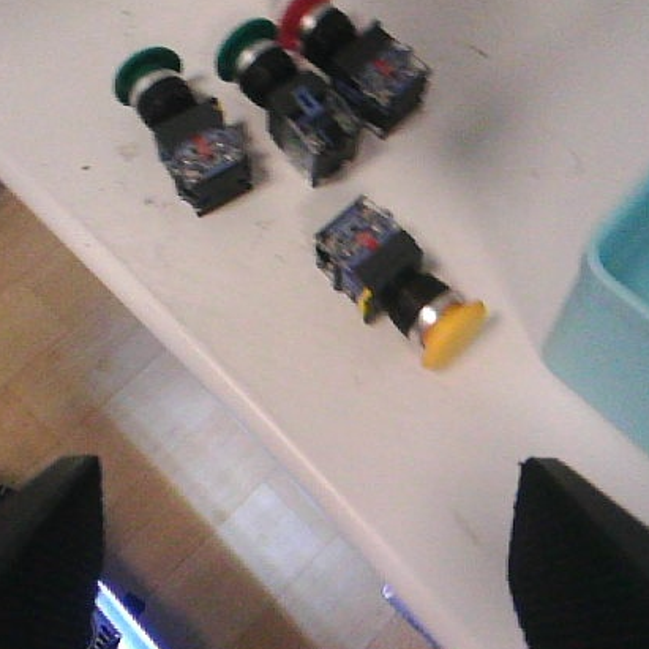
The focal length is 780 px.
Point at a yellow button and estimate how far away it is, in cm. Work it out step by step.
Position in the image: (458, 324)
Edge pixels: (423, 365), (480, 301)
Span in the image = √((480 - 423)² + (365 - 301)²) = 86 px
True span ≈ 3.8 cm
Distance = focal length × true span / span in the image = 780 × 3.8 / 86 = 34.5 cm
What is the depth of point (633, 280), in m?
0.380
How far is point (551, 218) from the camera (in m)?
0.395
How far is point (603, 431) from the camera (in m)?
0.356
